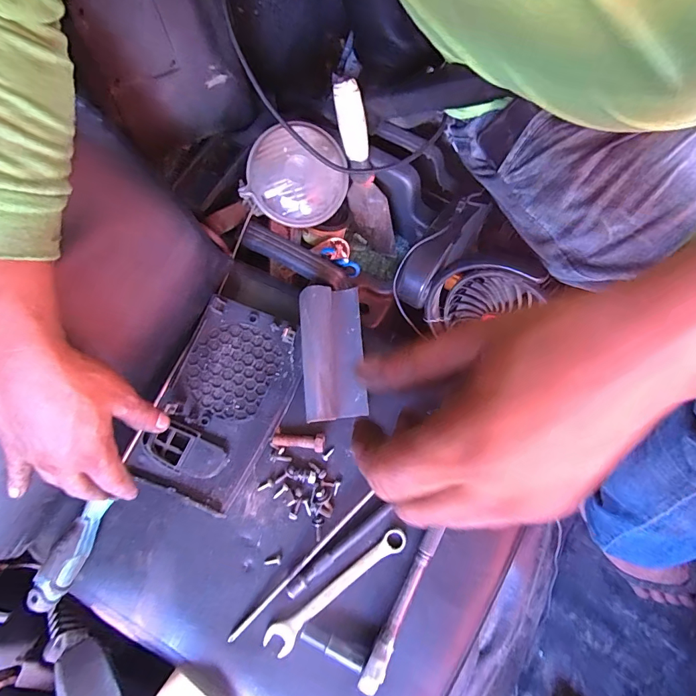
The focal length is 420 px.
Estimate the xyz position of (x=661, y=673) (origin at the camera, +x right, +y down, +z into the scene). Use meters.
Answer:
(0.496, 0.515, 0.657)

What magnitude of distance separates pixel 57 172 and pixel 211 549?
0.36 metres

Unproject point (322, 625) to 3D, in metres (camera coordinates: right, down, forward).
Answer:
(-0.024, 0.267, 0.401)

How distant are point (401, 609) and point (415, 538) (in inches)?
2.49

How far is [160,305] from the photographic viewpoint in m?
0.41

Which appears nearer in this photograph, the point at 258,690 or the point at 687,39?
the point at 687,39

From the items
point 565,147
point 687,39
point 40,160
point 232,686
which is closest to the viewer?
point 687,39

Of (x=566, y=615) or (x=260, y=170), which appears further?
(x=566, y=615)

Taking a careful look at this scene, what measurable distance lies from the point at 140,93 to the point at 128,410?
1.235 ft

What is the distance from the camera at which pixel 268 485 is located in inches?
17.18

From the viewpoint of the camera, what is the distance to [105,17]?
1.361 feet

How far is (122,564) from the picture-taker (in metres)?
0.41

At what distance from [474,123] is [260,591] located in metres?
0.52

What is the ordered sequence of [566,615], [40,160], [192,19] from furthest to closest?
[566,615]
[192,19]
[40,160]

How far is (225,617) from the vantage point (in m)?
0.41

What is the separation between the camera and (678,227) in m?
0.33

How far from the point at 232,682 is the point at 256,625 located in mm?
52

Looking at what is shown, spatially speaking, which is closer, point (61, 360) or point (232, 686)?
point (61, 360)

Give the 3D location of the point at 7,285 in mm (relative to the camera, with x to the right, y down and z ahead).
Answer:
(-212, -39, 260)

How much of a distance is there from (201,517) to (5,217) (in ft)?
1.02

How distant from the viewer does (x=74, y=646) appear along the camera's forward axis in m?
0.41

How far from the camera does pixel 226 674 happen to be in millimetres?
395

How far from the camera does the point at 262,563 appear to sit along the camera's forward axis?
1.386ft
